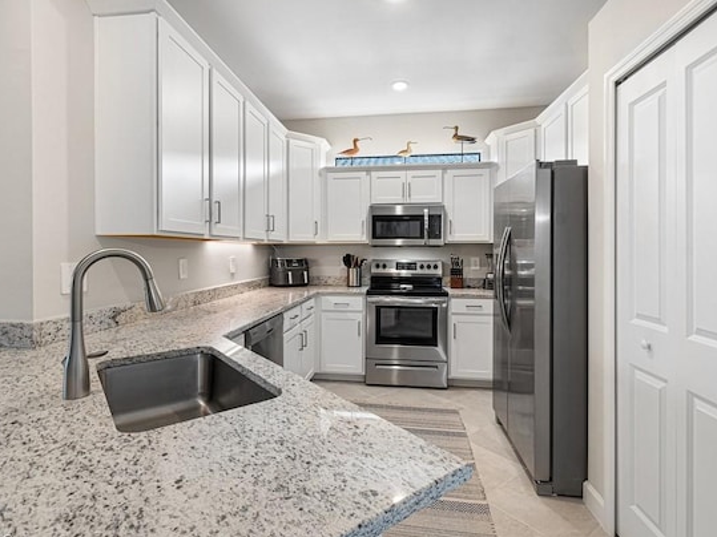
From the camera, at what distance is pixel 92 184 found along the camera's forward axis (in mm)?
1795

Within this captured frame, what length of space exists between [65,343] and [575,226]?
238cm

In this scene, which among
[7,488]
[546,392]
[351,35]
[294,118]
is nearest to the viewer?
[7,488]

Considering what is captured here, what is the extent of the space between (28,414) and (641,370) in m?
2.01

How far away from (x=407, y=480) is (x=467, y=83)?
142 inches

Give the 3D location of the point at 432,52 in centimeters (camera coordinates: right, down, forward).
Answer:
(55, -161, 295)

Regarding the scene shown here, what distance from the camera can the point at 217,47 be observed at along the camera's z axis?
9.38ft

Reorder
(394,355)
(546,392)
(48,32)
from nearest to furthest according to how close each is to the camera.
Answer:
(48,32) < (546,392) < (394,355)

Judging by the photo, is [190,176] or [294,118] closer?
[190,176]

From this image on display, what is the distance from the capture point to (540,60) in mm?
3093

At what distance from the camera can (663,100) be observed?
4.81 feet

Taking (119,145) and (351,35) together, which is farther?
(351,35)

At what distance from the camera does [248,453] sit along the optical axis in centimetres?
69

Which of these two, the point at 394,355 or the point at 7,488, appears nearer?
the point at 7,488

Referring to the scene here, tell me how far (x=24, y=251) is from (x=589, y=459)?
2721 millimetres

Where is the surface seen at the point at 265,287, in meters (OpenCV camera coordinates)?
(-0.97, 0.20, 4.01)

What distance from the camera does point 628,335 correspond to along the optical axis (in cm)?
167

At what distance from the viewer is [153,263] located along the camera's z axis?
2.26 m

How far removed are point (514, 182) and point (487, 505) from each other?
180 cm

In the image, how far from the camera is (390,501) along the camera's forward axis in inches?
22.1

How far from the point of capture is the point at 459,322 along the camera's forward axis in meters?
3.56

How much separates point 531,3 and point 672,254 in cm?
182

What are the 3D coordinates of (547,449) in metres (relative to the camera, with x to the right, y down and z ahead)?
(0.97, 0.94, 2.04)
